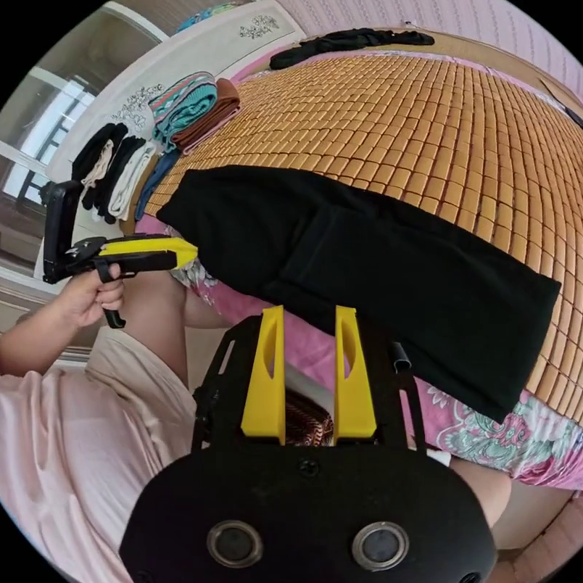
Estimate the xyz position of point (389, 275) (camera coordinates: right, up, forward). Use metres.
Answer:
(0.095, 0.016, 0.183)

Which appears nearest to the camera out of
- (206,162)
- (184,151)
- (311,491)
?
(311,491)

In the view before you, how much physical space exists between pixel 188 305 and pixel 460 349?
528 millimetres

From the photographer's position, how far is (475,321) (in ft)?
0.449

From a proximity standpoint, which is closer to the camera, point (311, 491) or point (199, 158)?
point (311, 491)

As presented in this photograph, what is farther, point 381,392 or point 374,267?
point 374,267

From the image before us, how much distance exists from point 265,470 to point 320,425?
579 millimetres

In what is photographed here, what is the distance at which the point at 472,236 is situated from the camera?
0.151m

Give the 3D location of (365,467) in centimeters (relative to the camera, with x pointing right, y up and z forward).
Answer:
(1.8, -4.5, 3.8)

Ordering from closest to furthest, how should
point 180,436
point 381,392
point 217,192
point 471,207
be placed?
point 381,392 < point 471,207 < point 180,436 < point 217,192

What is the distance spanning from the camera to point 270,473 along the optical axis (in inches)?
1.55

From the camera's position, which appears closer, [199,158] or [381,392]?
[381,392]

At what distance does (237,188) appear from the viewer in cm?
31.5

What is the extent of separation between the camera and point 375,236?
197 mm

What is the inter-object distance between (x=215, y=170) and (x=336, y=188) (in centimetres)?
26.9

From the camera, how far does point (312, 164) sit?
27.7 centimetres

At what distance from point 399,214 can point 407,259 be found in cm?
5.6

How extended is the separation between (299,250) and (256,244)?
6.6 centimetres

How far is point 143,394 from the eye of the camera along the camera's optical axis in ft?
0.718

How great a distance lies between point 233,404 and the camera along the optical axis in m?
0.064

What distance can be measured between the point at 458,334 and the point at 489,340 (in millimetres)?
33

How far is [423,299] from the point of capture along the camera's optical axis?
0.164 metres

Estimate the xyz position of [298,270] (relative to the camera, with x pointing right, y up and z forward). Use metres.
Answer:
(0.007, 0.024, 0.228)
